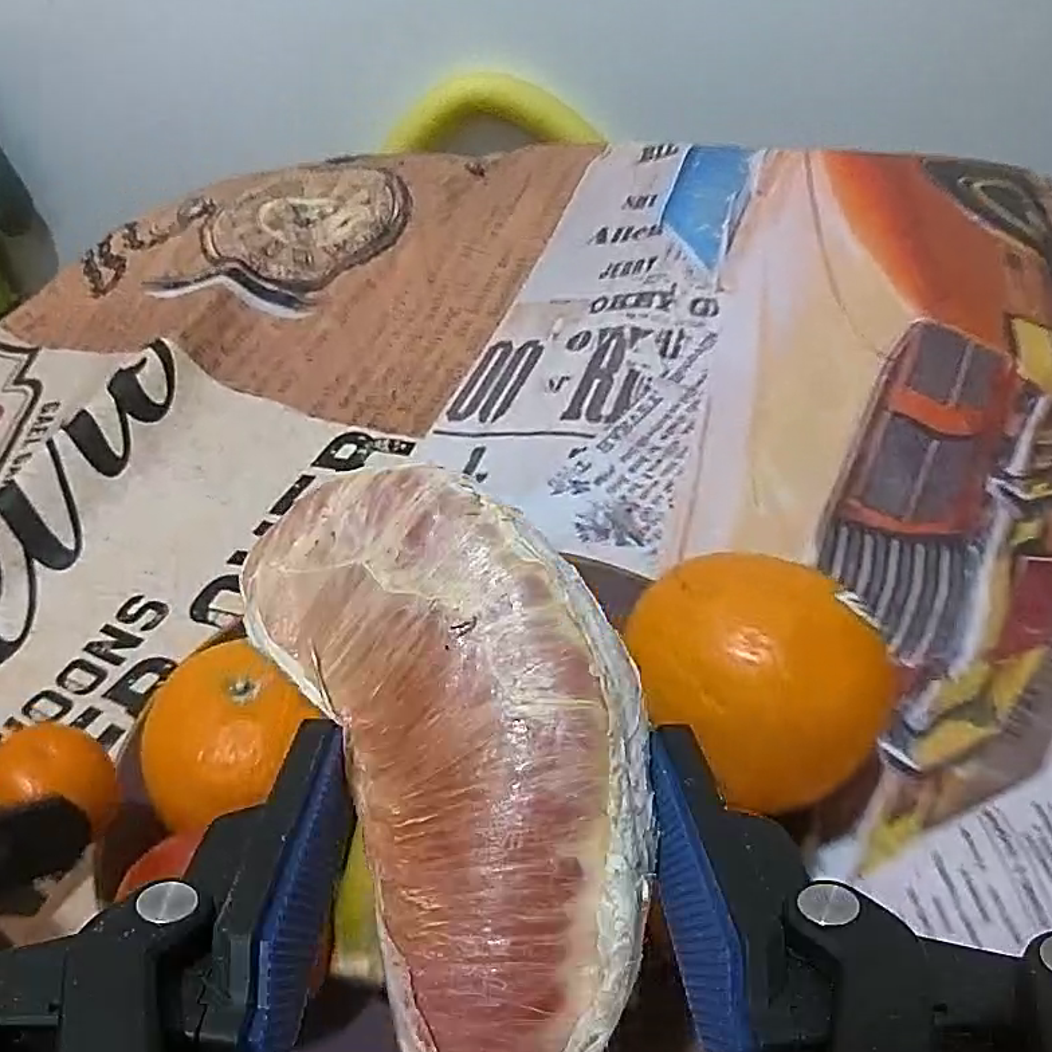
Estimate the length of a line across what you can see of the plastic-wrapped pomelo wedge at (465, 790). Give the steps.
Physical span ≈ 4.2 cm
Edges: (361, 829), (646, 725)
Apparent span = √((646 - 361)² + (829 - 725)²) = 303 px
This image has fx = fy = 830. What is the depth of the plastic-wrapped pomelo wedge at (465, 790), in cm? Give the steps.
Distance = focal length × physical span / apparent span = 830 × 4.2 / 303 = 11.5 cm
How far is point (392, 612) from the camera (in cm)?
11.9
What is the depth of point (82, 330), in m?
0.440
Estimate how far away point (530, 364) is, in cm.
37.7
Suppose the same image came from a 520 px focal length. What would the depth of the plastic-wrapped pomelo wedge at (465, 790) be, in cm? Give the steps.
Distance = focal length × physical span / apparent span = 520 × 4.2 / 303 = 7.2 cm
